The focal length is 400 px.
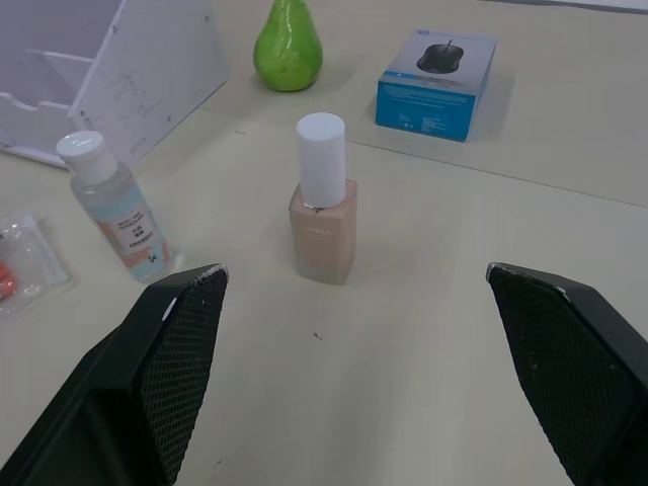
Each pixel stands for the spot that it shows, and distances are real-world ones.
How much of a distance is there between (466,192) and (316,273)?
0.141 metres

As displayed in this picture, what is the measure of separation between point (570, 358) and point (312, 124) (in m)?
0.150

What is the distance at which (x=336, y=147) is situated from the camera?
7.47 inches

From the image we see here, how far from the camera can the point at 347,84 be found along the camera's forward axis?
0.426 m

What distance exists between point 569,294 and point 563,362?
0.042 feet

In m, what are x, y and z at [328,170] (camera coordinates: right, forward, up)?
(0.002, 0.197, 0.033)

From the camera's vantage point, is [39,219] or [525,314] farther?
[39,219]

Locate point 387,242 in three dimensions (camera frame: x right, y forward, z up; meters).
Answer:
(0.043, 0.280, -0.003)

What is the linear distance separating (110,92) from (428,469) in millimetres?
331

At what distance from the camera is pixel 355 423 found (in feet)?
0.664

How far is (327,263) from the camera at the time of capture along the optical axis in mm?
241

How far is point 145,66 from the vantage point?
1.079 feet

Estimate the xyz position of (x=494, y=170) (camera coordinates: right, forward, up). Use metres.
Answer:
(0.139, 0.325, 0.056)

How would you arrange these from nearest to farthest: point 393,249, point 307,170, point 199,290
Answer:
1. point 199,290
2. point 307,170
3. point 393,249

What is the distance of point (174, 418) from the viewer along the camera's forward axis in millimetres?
69

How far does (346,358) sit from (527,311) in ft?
0.504

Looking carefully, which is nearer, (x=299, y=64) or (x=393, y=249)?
(x=393, y=249)

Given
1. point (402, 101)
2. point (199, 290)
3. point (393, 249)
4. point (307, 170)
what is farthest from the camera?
point (402, 101)

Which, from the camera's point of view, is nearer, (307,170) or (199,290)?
(199,290)

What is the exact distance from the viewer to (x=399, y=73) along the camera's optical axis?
0.341 meters

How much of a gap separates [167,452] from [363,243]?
22.3 cm

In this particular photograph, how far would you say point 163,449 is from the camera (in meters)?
0.065

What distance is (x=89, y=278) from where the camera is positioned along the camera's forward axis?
0.270 m
